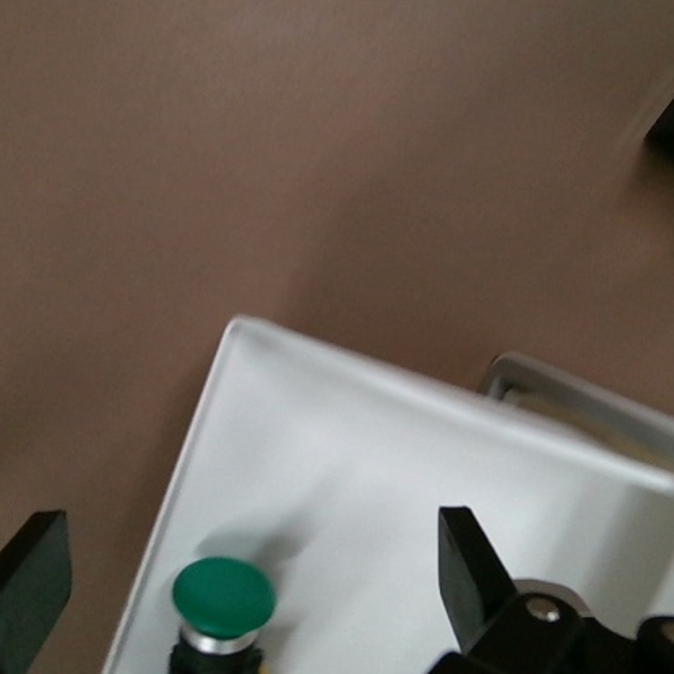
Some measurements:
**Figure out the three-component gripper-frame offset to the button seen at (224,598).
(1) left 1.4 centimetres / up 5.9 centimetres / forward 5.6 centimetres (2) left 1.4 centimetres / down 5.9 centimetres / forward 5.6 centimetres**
(2) left 1.4 centimetres / down 5.9 centimetres / forward 5.6 centimetres

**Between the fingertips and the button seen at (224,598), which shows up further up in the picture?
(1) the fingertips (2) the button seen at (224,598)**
(1) the fingertips

